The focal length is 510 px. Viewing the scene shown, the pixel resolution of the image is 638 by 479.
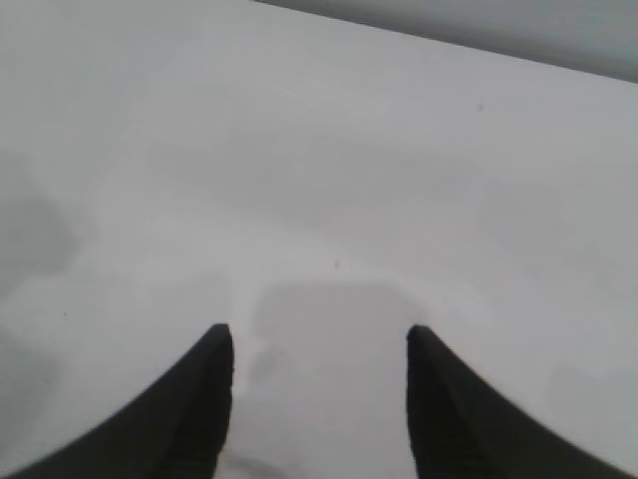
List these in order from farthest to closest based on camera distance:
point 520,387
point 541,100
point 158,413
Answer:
point 541,100, point 520,387, point 158,413

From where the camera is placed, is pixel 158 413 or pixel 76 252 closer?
pixel 158 413

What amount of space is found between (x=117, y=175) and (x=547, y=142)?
24.7cm

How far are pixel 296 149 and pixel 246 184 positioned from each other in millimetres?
36

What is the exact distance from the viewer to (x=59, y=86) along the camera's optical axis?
319 mm

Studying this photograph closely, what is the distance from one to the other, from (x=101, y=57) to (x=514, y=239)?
0.904 feet

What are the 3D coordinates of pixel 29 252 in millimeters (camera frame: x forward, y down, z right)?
(275, 13, -156)

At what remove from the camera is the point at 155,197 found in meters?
0.284

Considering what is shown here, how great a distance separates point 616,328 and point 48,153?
31.7 centimetres

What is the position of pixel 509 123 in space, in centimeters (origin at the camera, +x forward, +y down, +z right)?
(30.3, -6.2, 11.1)

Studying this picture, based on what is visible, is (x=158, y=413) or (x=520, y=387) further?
(x=520, y=387)

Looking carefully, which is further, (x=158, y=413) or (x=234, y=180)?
(x=234, y=180)

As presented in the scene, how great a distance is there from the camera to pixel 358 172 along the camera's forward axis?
0.287 metres

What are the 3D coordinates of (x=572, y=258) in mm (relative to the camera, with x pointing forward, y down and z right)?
(266, 16, 129)

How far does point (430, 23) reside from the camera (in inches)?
15.00

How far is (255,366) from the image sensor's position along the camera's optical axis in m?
0.248

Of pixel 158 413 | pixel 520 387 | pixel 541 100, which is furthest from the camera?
pixel 541 100

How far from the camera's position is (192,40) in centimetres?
33.9

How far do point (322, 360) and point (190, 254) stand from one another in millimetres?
89

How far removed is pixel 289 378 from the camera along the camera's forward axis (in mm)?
245

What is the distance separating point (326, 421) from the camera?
0.781ft

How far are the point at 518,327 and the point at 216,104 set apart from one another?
0.211m

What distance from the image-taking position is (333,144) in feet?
0.970
